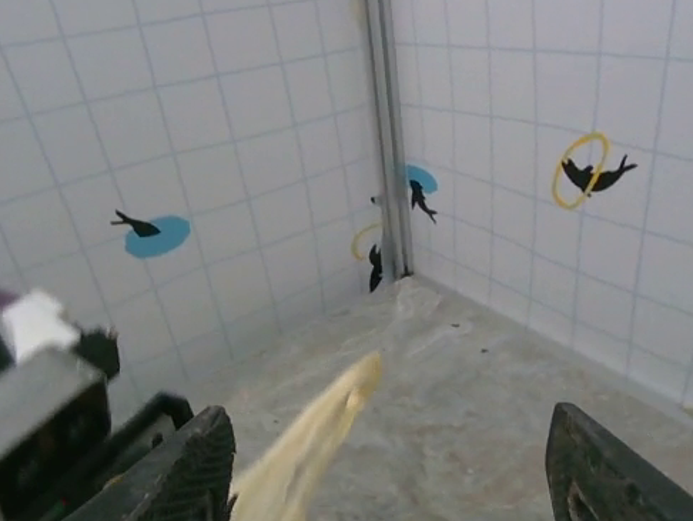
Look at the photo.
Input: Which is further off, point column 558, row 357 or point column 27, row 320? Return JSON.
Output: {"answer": "point column 558, row 357"}
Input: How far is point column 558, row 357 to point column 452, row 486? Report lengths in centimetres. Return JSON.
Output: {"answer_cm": 24.1}
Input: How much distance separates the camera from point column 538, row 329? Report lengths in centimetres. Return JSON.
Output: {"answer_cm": 78.3}
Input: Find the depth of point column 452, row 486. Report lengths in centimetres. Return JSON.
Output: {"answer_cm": 56.7}
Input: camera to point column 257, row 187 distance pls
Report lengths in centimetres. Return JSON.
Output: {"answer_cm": 79.5}
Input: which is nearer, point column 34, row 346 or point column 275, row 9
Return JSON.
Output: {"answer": "point column 34, row 346"}
